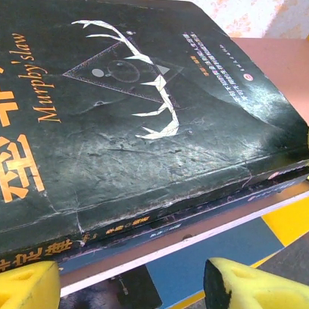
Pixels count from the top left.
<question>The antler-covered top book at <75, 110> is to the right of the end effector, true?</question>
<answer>No.</answer>
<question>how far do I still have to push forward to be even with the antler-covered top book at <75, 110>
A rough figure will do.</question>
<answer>0.05 m in the pointing direction.</answer>
